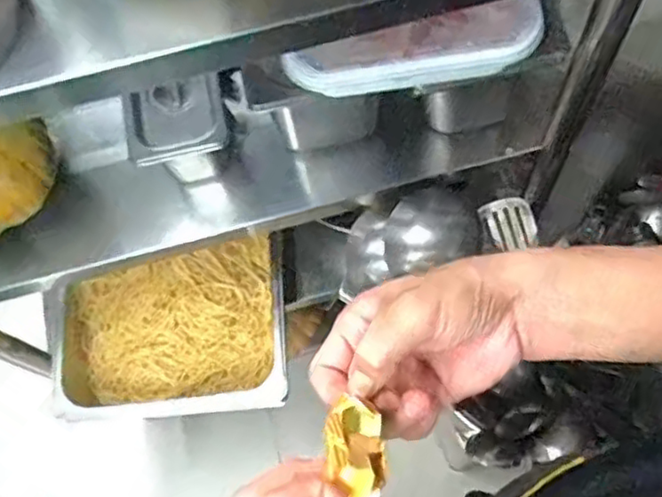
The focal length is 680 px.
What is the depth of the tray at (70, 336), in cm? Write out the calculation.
Edge pixels: (45, 326), (284, 326)
True size ≈ 36.3 cm
Apparent size = 284 - 45 = 239 px
Depth = focal length * true size / apparent size = 680 * 36.3 / 239 = 103.3 cm
